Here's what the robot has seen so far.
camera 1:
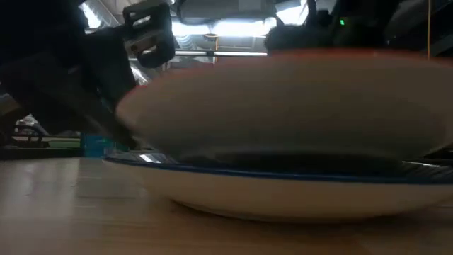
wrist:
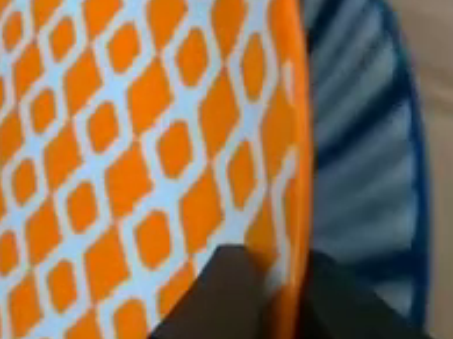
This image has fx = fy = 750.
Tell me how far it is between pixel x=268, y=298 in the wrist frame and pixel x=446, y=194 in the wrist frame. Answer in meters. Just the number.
0.059

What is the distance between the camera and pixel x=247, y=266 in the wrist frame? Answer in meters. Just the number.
0.099

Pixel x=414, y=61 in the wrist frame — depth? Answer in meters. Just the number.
0.151

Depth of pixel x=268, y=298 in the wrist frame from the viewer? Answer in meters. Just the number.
0.092

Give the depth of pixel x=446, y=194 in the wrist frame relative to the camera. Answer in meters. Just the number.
0.139

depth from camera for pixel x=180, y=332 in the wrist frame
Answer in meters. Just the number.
0.078

